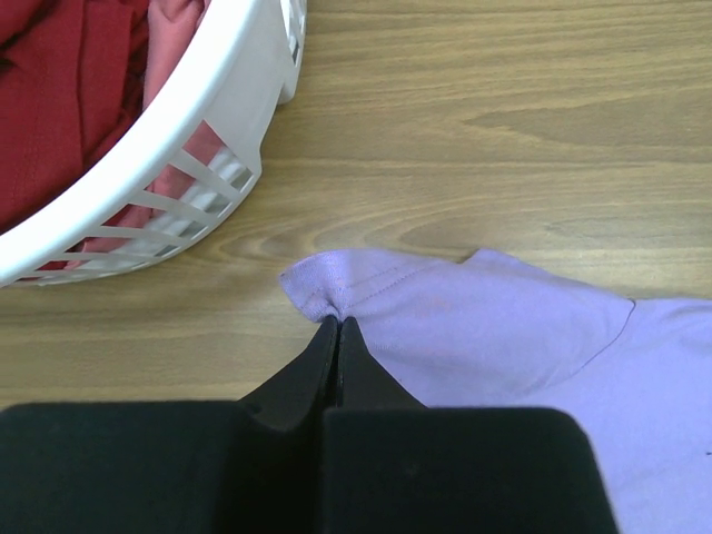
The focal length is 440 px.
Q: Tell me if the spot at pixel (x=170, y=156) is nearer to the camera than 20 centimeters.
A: yep
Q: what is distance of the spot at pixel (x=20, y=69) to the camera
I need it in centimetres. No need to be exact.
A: around 19 centimeters
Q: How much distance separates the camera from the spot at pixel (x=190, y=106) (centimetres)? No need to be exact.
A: around 13 centimeters
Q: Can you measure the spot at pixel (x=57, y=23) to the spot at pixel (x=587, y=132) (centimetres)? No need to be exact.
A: around 30 centimeters
